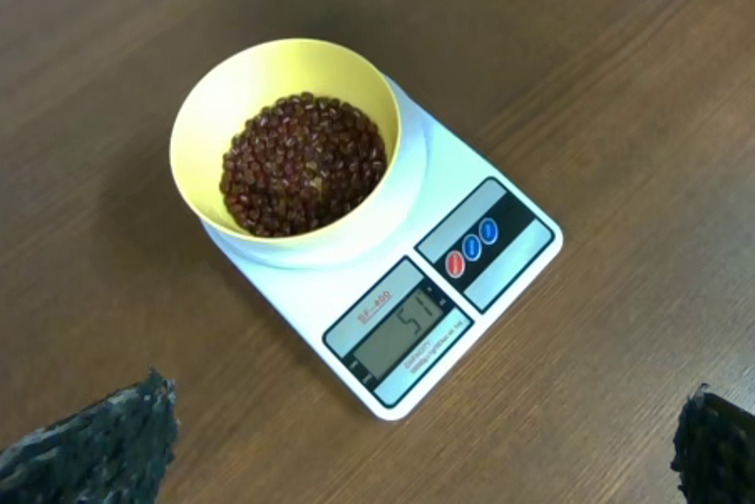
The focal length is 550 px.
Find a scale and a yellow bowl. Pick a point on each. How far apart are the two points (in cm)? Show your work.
Scale: at (390, 310), depth ≈ 30.8 cm
Yellow bowl: at (283, 67), depth ≈ 31.7 cm
Offset in the image plane ≈ 15.4 cm
Depth offset = 31.7 − 30.8 = 0.9 cm
Distance = √(offset in the image plane² + depth offset²) = √(15.4² + 0.9²) = 15.4 cm
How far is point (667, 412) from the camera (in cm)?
30.3
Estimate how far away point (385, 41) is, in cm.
41.0
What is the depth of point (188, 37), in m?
0.415
